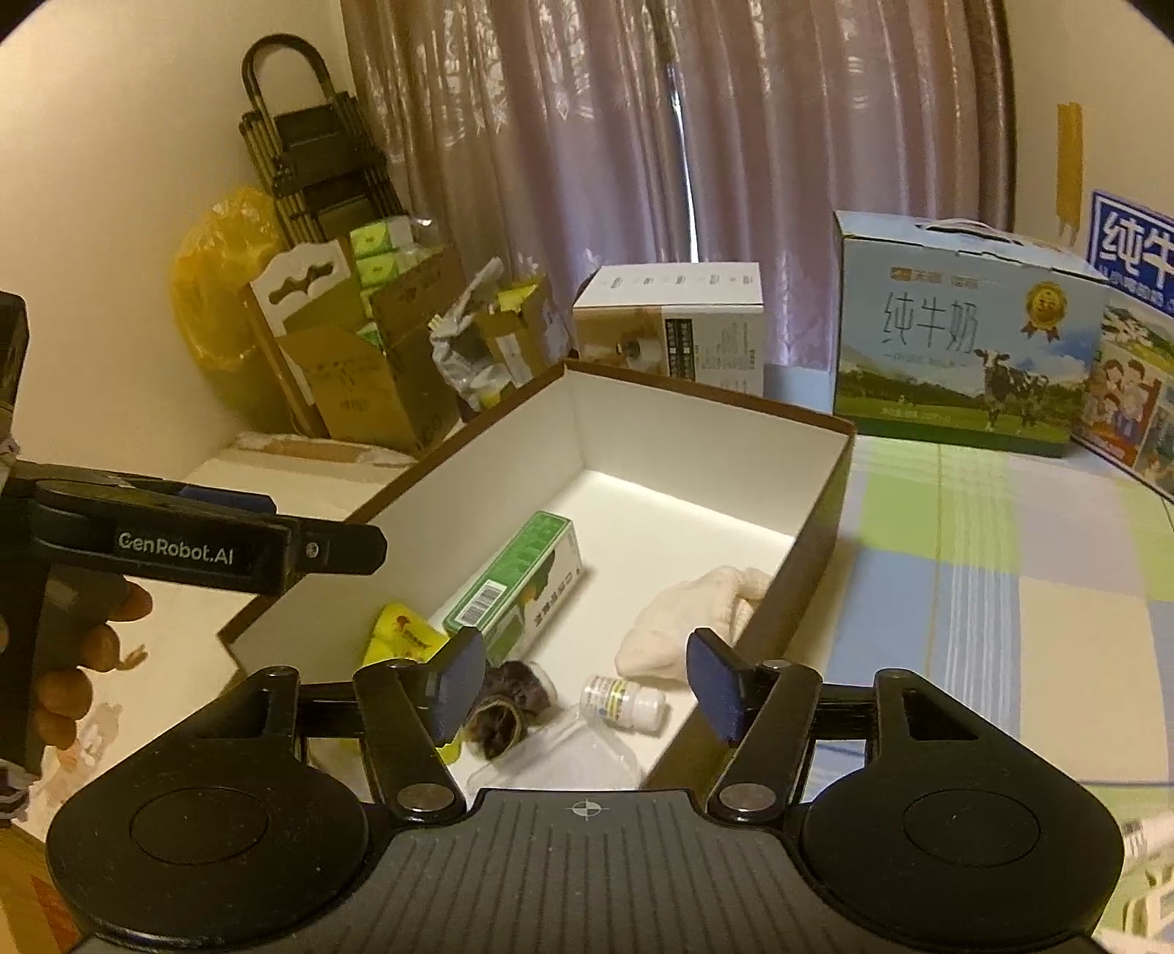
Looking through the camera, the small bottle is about 29.1 centimeters away.
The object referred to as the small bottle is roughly 4.9 centimeters long.
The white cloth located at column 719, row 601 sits 29.2 centimeters from the camera.
